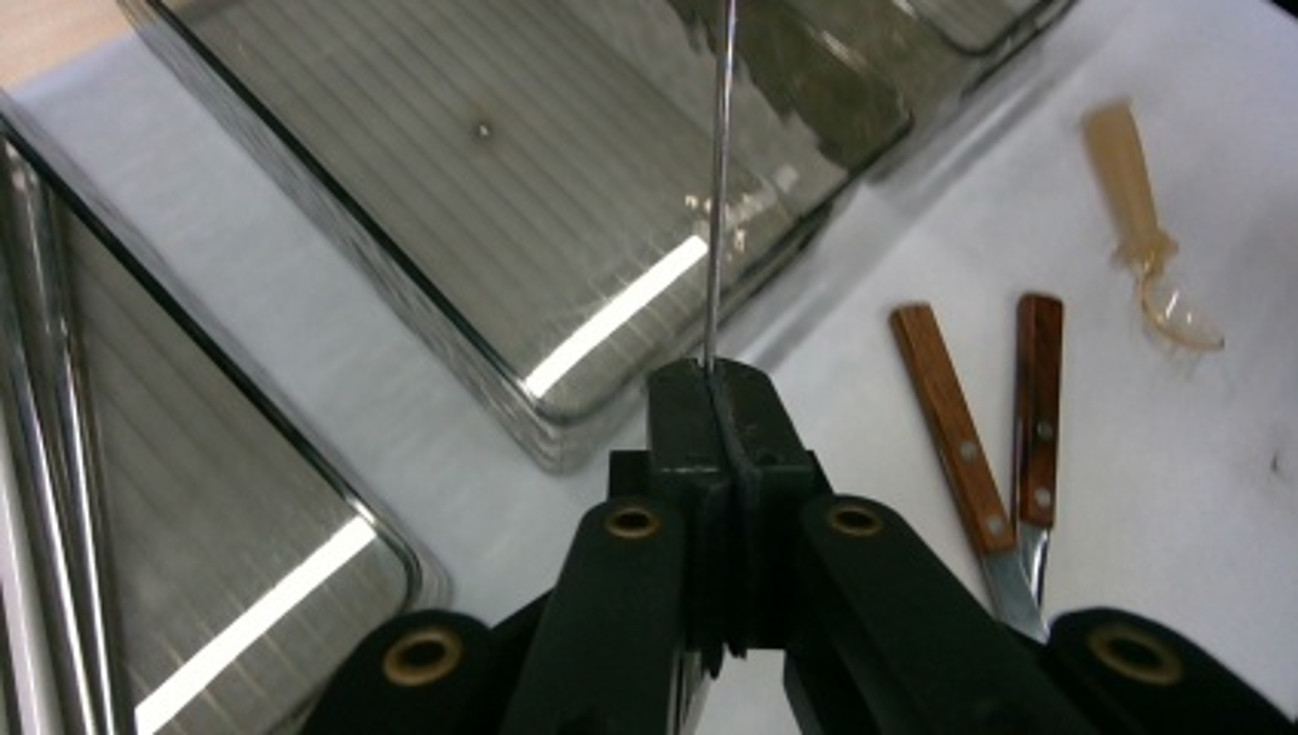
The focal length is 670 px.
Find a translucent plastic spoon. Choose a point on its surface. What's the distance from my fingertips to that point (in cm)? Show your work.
Where the fingertips would meet: at (705, 412), depth ~ 11.4 cm
Translucent plastic spoon: at (1146, 246), depth ~ 29.4 cm
Forward = object depth - fingertip depth = 29.4 - 11.4 = 18.0 cm
Right of the fingertips ~ 21.3 cm
Down from the fingertips ~ -6.2 cm
Total distance = sqrt(forward**2 + right**2 + down**2) = sqrt(18.0**2 + 21.3**2 + (-6.2)**2) = 28.6 cm
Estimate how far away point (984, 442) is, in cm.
25.9
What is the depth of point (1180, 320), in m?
0.293
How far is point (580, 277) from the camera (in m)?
0.258
